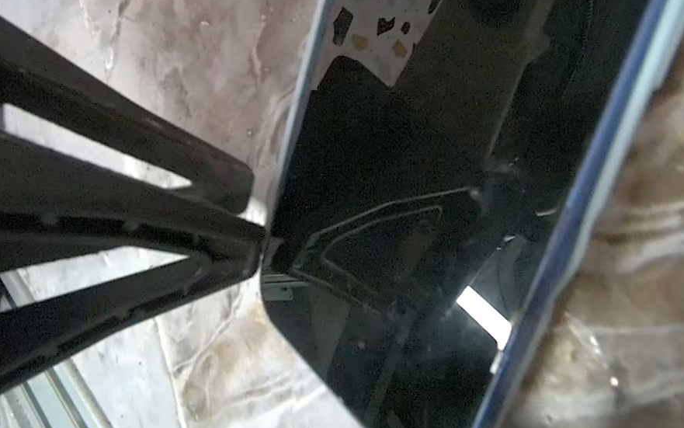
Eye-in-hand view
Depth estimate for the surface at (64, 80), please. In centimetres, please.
Roughly 12.3 centimetres.
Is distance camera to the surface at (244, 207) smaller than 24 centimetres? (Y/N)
Y.
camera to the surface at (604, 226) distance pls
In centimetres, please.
Roughly 9.2 centimetres.
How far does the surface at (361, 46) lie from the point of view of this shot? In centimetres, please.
Roughly 11.0 centimetres.
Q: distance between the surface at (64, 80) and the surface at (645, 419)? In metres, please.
Roughly 0.136 metres.
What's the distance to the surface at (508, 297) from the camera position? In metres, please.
Roughly 0.092 metres.
